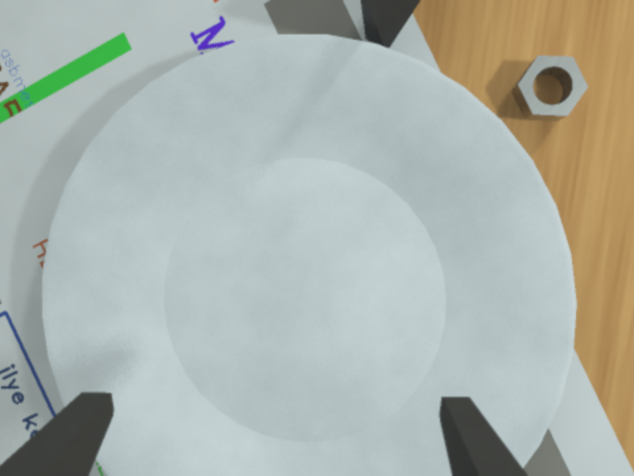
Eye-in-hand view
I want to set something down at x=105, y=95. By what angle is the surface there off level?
0°
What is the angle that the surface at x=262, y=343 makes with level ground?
0°
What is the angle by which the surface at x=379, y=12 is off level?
79°
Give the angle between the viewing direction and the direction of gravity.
8°
